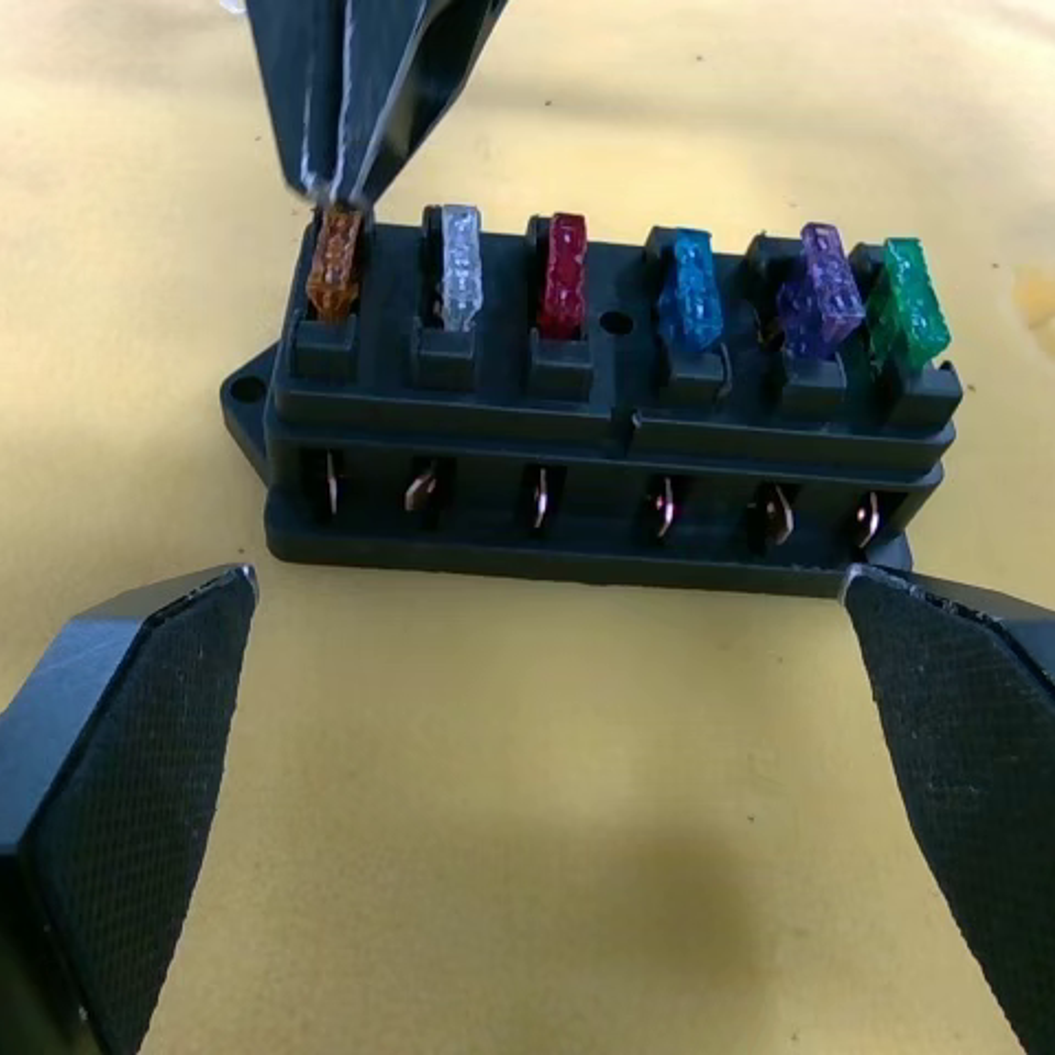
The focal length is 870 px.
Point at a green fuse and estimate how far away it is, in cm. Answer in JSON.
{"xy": [900, 308], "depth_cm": 12.0}
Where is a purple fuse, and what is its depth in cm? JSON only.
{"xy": [818, 297], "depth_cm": 11.9}
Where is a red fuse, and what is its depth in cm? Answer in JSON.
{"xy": [559, 273], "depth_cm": 11.7}
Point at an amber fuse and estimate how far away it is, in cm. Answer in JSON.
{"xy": [337, 264], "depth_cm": 11.7}
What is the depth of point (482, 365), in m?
0.121
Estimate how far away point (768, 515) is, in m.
0.131
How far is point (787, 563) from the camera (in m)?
0.134
